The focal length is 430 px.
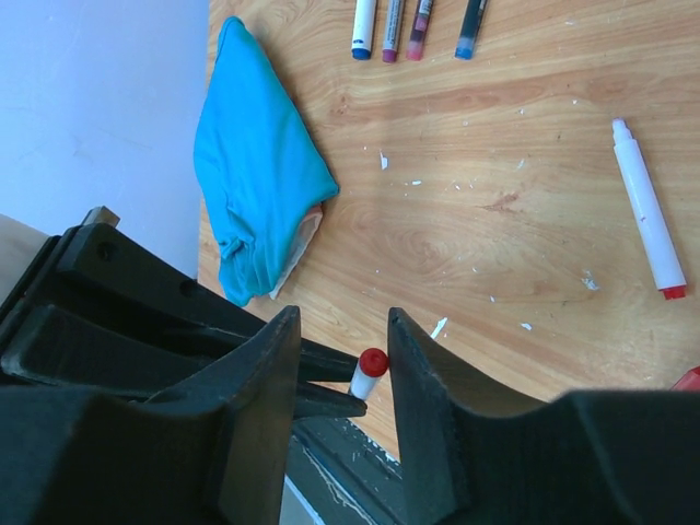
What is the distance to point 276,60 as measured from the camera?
19.03 inches

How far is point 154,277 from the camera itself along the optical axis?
0.16 meters

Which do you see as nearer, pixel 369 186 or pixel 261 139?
pixel 369 186

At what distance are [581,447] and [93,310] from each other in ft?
0.52

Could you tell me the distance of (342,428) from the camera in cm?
38.6

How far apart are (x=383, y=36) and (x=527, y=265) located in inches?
8.45

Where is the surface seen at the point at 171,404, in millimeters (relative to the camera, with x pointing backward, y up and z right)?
(-68, -23, -28)

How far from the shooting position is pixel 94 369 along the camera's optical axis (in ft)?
0.45

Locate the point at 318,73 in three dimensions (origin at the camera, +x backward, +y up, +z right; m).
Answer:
(-0.411, 0.180, -0.027)

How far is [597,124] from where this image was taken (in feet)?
0.67

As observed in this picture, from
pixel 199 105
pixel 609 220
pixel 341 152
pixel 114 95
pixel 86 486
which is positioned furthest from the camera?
pixel 199 105

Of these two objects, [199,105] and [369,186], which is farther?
[199,105]

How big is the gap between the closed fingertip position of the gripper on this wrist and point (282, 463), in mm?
52

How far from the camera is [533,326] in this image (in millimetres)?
233

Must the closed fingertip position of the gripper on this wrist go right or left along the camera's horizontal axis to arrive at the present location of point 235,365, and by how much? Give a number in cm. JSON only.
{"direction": "left", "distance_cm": 1.8}

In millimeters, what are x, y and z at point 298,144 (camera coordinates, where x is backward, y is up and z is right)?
(-404, 109, -46)

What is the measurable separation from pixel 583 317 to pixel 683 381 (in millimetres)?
49

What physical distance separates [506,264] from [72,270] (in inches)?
8.35

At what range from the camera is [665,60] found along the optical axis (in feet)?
0.59

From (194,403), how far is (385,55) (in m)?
0.31

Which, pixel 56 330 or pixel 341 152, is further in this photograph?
pixel 341 152

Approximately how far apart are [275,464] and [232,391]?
0.03 m

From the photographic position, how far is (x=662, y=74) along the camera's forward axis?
0.18m

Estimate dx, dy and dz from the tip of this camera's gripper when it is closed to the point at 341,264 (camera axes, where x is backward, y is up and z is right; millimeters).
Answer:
(-235, 16, 2)

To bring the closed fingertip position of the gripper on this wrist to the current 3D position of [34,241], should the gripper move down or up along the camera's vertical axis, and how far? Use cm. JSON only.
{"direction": "up", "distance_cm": 2.7}

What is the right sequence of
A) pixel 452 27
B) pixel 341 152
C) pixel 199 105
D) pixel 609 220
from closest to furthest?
pixel 609 220
pixel 452 27
pixel 341 152
pixel 199 105

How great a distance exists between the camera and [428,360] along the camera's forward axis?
9.5cm
